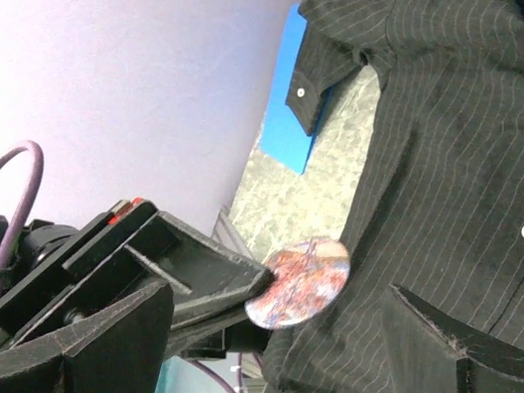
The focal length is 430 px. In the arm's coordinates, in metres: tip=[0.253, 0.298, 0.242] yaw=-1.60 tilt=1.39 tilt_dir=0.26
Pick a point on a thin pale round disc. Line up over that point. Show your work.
Thin pale round disc: pixel (311, 267)
Going straight down, the gripper lands at: (304, 294)
Error right in the image ≈ -0.003 m
Error up in the image ≈ 0.012 m
Image right, in the arm's axes = (cos(yaw), sin(yaw)) = (cos(-1.60), sin(-1.60)) = (-0.029, -1.000)
Image up, in the arm's axes = (-sin(yaw), cos(yaw)) = (1.000, -0.029)
Move = error right × image right + error up × image up = -0.003 × (-0.029, -1.000) + 0.012 × (1.000, -0.029) = (0.012, 0.003) m
Goal = tip + move = (0.253, 0.298) + (0.012, 0.003) = (0.265, 0.301) m
Distance to move = √(0.012² + 0.003²) = 0.012 m
Lined up already (within 0.02 m)? 0.012 < 0.02, so yes
